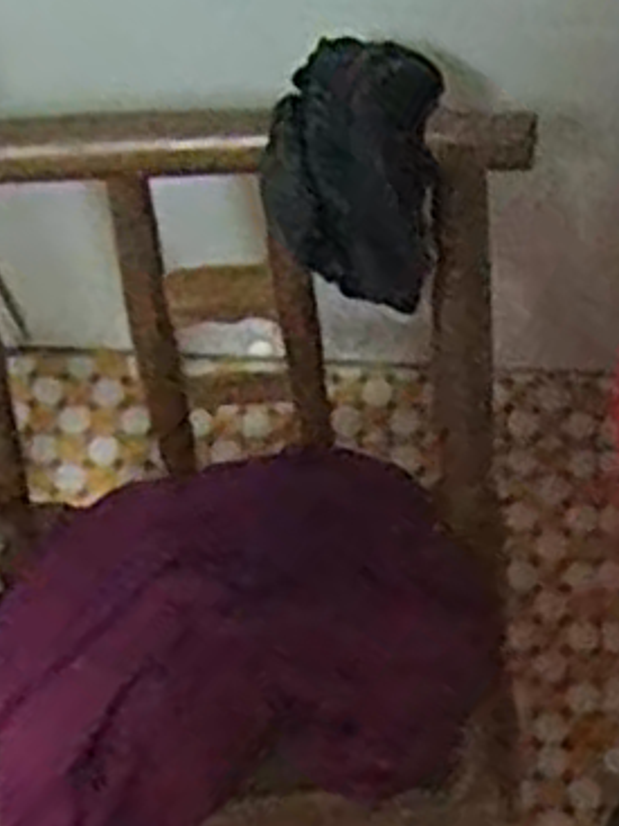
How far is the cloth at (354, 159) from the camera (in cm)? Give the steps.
Edges: (368, 39), (350, 300)
Physical span ~ 15.8 cm
Apparent span = sqrt((368 - 350)**2 + (300 - 39)**2) = 262 px
Focal length ~ 1420 px
Depth = focal length * physical span / apparent span = 1420 * 15.8 / 262 = 85.6 cm
